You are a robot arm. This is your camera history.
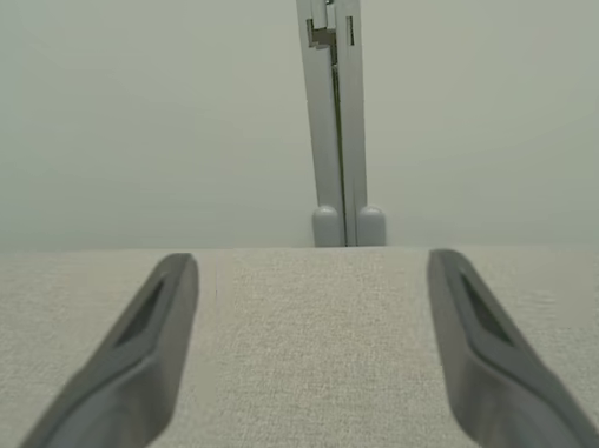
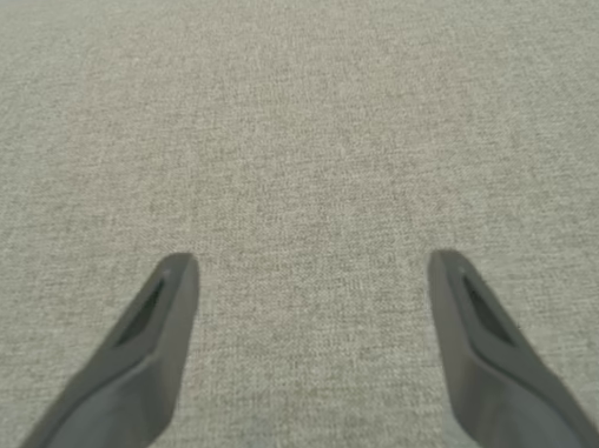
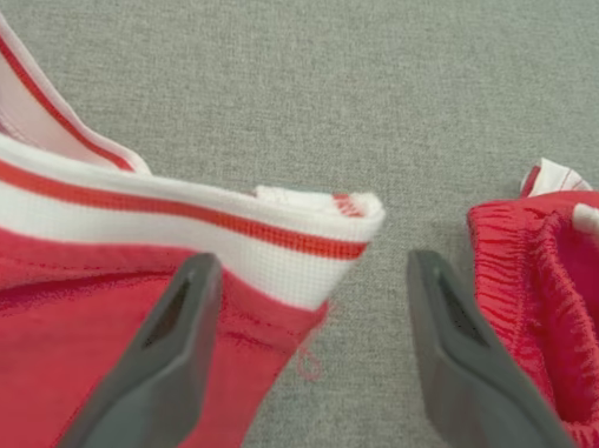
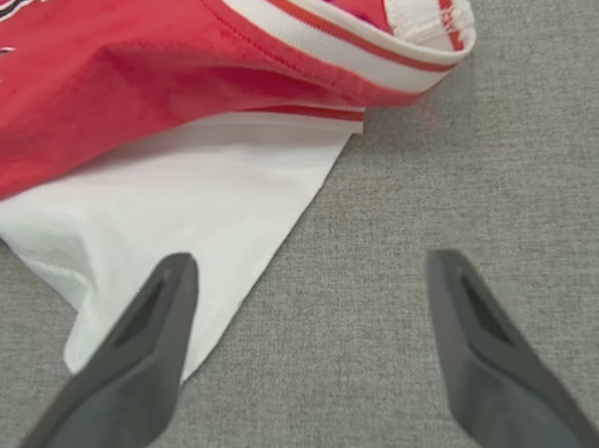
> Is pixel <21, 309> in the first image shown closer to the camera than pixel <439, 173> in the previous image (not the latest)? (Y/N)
N
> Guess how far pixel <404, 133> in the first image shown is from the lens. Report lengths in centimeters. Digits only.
78.0
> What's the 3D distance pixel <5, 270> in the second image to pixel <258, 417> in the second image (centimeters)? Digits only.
9.7
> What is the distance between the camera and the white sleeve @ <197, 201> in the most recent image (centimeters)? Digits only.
20.5
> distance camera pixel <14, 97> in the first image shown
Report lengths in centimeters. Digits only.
83.6
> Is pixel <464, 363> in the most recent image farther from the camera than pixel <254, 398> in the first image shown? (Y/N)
N
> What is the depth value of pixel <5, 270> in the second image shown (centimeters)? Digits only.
17.9
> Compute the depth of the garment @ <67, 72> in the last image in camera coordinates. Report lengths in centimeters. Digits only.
19.4
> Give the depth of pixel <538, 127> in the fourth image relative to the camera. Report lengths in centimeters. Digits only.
20.2
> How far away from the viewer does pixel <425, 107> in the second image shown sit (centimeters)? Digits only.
20.9
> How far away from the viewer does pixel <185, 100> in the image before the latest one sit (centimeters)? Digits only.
22.6
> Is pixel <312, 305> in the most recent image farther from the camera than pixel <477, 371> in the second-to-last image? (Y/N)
Y
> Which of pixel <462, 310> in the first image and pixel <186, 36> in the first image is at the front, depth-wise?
pixel <462, 310> in the first image
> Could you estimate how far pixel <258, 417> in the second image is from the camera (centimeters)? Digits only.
13.9
